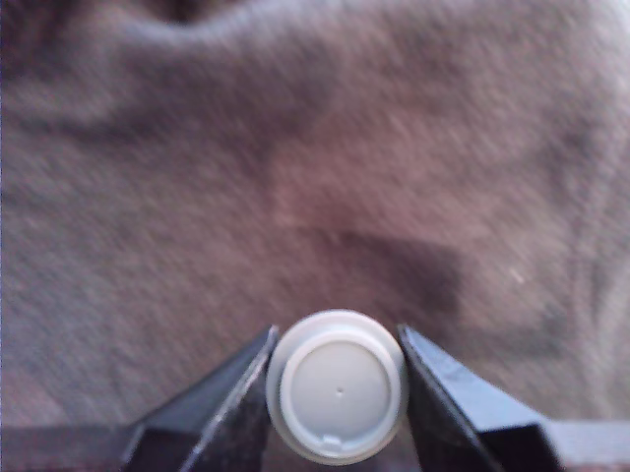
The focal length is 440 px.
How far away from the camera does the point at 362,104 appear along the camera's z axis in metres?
0.145

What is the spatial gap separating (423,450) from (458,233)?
0.224ft

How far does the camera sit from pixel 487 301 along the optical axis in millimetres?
144

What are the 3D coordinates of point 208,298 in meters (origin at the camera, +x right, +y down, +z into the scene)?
(-0.035, 0.020, 0.140)

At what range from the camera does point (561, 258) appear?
5.79 inches

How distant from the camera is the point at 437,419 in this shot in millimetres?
94

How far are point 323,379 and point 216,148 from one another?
8.1 cm

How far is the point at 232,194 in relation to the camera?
14.4 cm

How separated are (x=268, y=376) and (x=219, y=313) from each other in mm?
37

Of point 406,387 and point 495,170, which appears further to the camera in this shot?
point 495,170

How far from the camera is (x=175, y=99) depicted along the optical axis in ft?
0.464

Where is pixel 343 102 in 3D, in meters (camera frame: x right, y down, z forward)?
(0.008, -0.043, 0.144)

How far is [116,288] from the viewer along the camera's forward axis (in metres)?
0.140

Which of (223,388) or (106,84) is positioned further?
(106,84)

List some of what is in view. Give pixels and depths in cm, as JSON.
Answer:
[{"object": "small grey rimmed capsule", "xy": [339, 386], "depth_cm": 10.2}]

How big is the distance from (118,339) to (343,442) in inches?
3.10

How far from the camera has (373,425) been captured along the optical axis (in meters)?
0.101
